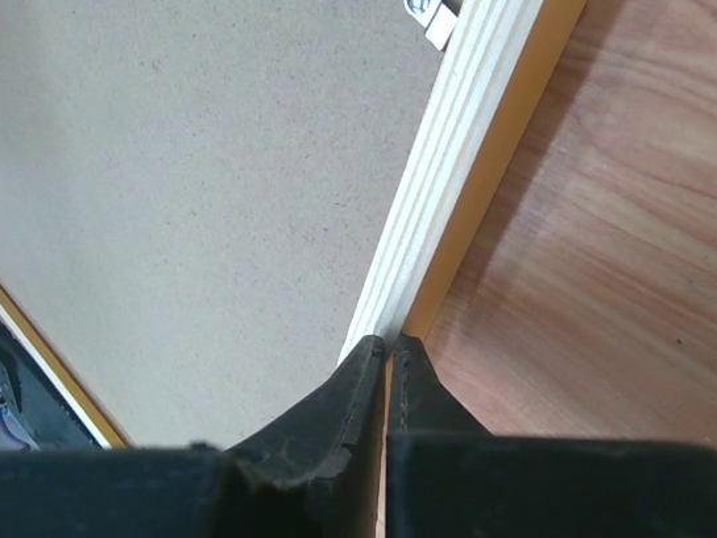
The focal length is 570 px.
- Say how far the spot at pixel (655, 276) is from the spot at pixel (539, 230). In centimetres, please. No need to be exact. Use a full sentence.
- The distance from the spot at pixel (655, 276) to the spot at pixel (539, 230) is 3 centimetres.
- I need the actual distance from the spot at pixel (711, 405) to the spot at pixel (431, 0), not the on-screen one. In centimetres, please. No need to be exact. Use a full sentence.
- A straight line from the spot at pixel (711, 405) to the spot at pixel (431, 0) would be 11 centimetres long.
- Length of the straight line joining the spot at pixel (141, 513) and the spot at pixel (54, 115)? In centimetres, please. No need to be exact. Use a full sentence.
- Going straight from the spot at pixel (141, 513) to the spot at pixel (54, 115) covers 29 centimetres.
